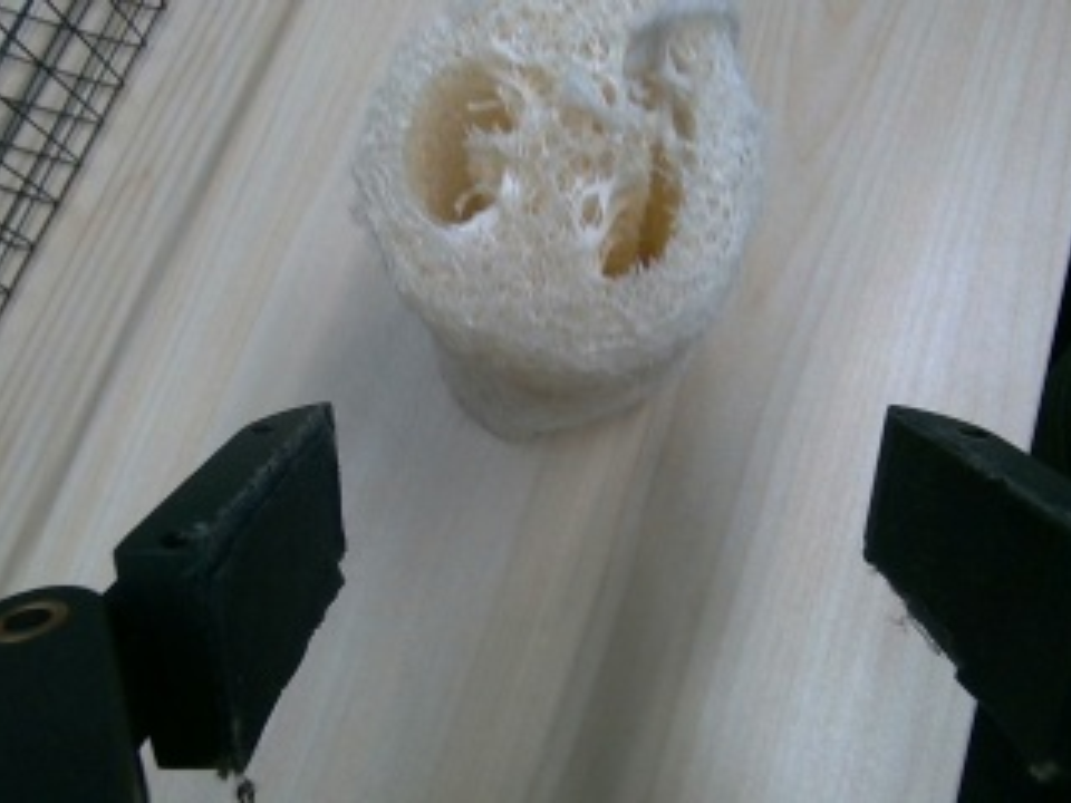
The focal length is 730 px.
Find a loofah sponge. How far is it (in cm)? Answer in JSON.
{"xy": [560, 175], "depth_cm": 10.5}
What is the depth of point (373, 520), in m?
0.174
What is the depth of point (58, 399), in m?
0.186
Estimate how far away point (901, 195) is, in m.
0.183
